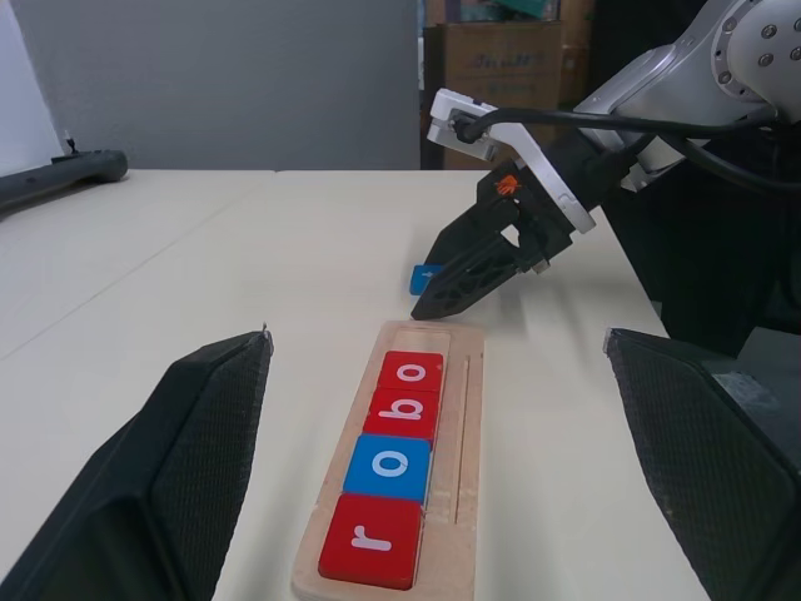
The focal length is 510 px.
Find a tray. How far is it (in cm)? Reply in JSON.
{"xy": [453, 495], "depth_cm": 17.3}
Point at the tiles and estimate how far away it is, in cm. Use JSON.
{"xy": [389, 466], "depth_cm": 18.0}
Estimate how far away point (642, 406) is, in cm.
9.0
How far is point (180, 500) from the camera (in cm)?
6.4
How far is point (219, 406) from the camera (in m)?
0.076
